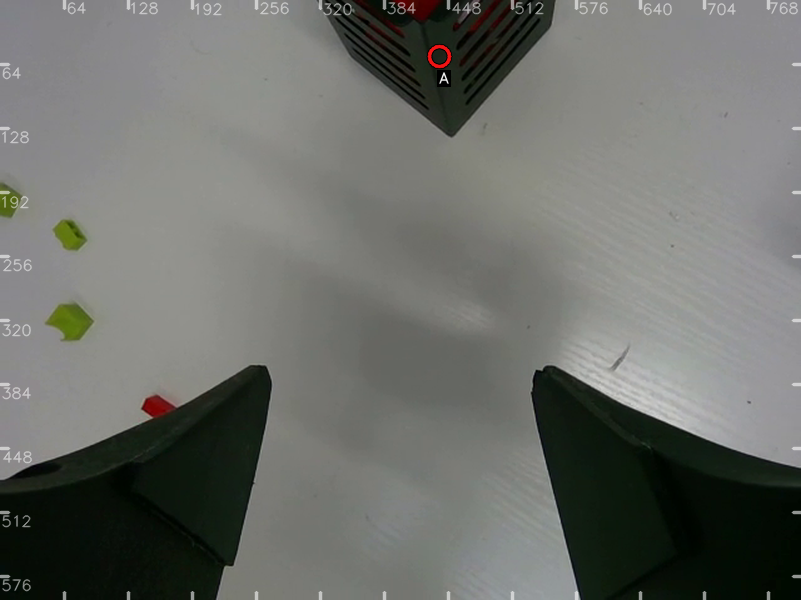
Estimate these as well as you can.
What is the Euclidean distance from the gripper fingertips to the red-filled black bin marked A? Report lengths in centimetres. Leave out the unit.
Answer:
11
